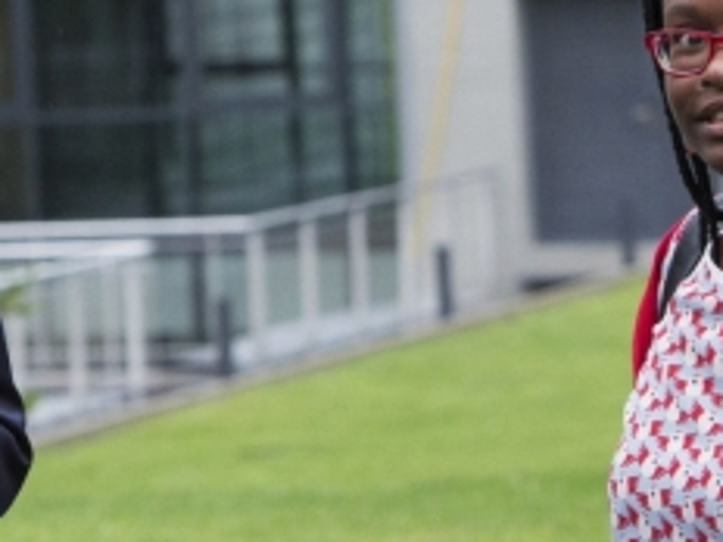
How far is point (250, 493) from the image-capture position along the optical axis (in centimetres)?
1452

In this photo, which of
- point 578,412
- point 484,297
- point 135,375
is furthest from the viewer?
point 484,297

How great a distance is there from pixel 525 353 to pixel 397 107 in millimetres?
11877

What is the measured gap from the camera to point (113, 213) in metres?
35.8

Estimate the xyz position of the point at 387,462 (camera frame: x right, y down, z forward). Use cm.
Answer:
(13, 97, 1656)

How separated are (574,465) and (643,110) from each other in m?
16.8

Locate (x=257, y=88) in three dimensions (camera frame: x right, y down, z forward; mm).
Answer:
(-1121, -1958, 35104)

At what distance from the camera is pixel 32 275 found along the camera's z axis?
21.0 meters

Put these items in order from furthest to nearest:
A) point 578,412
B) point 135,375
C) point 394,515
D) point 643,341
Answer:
point 135,375 → point 578,412 → point 394,515 → point 643,341

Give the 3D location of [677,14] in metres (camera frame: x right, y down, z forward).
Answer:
(0.34, -0.27, 3.52)

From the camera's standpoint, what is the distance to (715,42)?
11.4 feet

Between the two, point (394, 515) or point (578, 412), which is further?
point (578, 412)

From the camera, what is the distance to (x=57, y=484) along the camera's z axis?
16.1 meters

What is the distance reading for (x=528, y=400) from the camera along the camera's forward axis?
19.4 meters

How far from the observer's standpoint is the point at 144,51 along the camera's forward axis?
3504 cm

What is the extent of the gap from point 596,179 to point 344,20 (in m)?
3.42

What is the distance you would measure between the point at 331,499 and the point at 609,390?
5885mm

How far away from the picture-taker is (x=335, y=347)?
84.9 feet

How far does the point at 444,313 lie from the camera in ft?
93.4

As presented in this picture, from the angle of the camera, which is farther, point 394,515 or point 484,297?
point 484,297

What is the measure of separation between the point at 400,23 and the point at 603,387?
44.9 feet

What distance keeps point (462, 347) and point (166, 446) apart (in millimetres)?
5713

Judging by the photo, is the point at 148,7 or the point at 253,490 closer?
the point at 253,490
